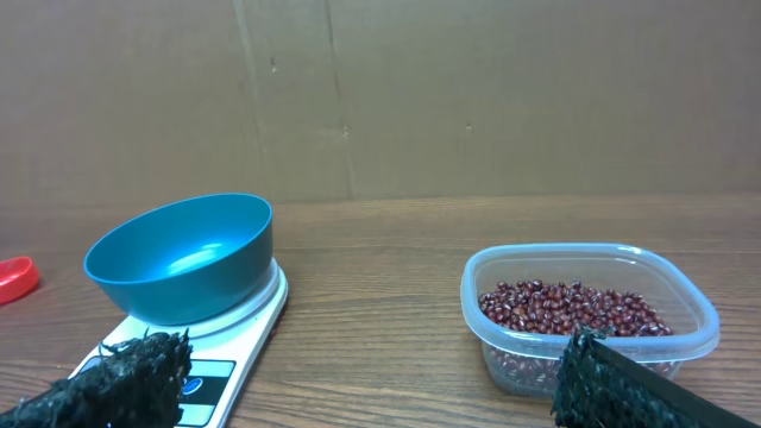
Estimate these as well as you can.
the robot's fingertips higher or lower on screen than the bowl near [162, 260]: lower
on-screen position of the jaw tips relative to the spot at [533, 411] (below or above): above
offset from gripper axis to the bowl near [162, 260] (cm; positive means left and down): +23.7, +15.1
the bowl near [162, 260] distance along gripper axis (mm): 285
